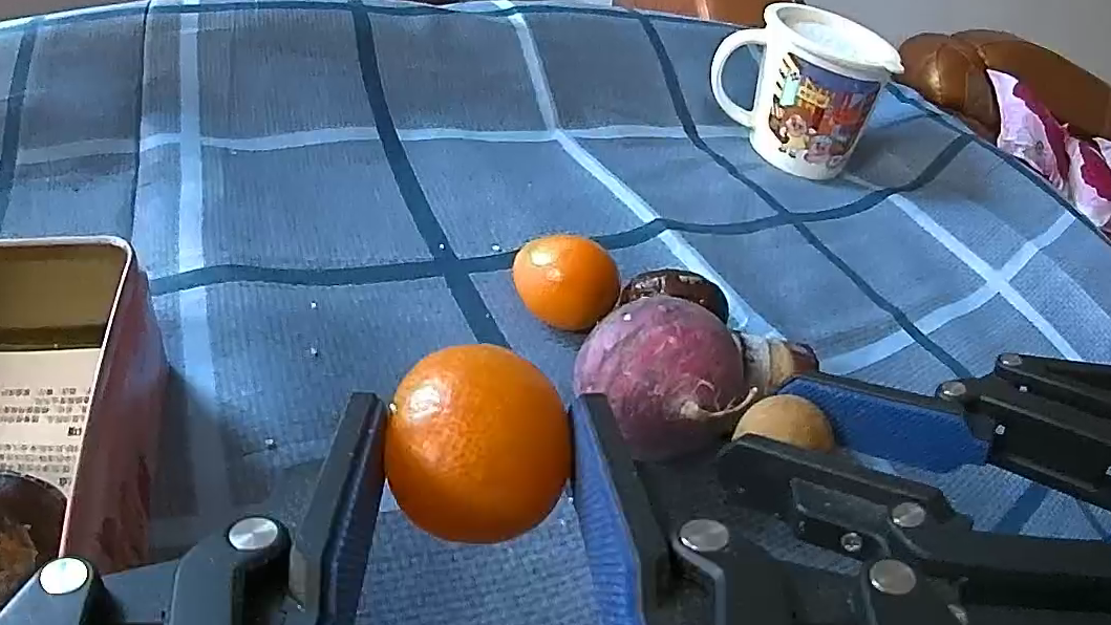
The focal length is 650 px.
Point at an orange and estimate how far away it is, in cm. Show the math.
Location: (478, 428)
Opposite edges: (386, 444), (570, 444)
Size in pixels = 570 - 386 = 184 px
True size ~ 3.3 cm
Depth = focal length * true size / size in pixels = 650 * 3.3 / 184 = 11.7 cm
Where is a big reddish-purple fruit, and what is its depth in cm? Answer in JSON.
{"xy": [665, 362], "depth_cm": 16.8}
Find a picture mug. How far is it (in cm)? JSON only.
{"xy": [823, 72], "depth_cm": 34.4}
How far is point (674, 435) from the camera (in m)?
0.166
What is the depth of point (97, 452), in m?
0.120
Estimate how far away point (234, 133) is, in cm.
31.4
